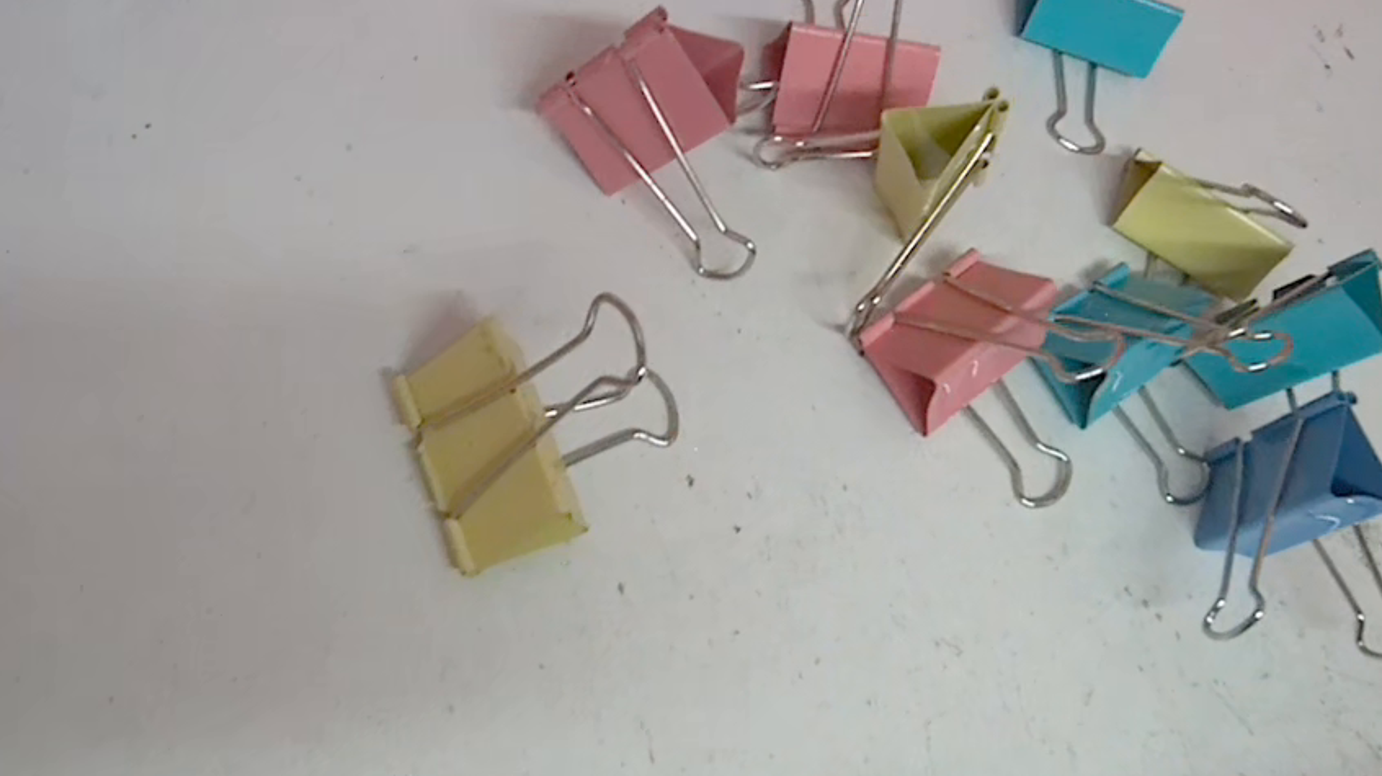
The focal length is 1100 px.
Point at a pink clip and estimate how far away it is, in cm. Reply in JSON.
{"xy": [935, 343], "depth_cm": 31.2}
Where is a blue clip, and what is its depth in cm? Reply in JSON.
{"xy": [1327, 309], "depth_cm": 31.6}
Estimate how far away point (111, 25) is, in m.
0.295
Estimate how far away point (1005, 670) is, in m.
0.300
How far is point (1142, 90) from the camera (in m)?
0.399
